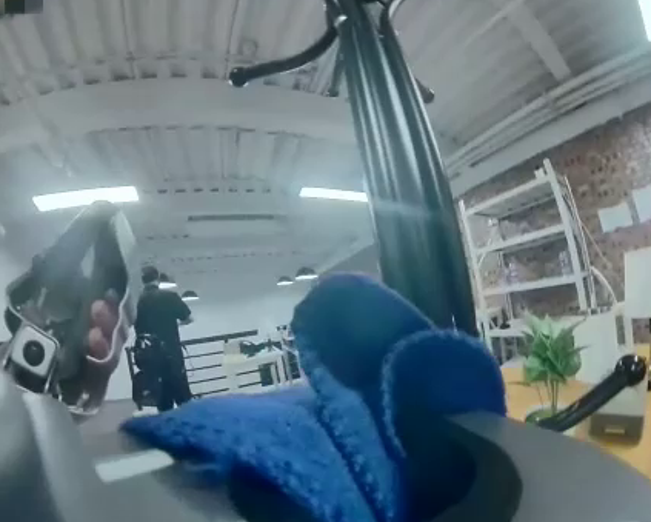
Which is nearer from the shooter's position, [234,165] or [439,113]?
[439,113]

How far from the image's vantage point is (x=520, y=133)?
1794mm

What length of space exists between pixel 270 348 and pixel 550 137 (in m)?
3.863

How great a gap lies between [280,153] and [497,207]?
2.592m

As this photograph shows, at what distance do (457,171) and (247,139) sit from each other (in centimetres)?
266.6

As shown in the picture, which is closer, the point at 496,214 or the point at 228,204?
the point at 496,214

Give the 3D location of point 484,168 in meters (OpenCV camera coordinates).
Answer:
(1.955, -1.237, 2.422)

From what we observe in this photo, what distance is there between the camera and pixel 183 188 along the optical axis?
128.33 inches

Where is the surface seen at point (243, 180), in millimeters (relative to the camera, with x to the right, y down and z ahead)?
(-1194, -1140, 3331)

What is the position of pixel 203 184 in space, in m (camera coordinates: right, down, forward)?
(-1.758, -1.086, 3.235)

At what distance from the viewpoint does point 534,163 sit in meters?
1.823

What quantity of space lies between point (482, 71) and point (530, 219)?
1.644 m

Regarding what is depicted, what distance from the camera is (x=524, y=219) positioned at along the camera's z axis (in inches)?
78.37

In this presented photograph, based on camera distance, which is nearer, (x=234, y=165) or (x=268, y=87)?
(x=268, y=87)

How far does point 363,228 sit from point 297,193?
179.9 cm

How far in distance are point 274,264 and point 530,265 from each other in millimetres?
5196

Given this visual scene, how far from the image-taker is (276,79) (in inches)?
69.88

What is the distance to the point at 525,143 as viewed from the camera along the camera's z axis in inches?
73.26

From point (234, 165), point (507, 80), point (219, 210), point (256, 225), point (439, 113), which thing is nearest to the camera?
point (507, 80)

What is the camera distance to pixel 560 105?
124.9 centimetres

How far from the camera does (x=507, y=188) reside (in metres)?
2.175

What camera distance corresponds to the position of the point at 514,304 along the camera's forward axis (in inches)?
83.53

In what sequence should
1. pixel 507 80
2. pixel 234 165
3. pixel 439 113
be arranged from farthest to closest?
pixel 234 165 → pixel 439 113 → pixel 507 80
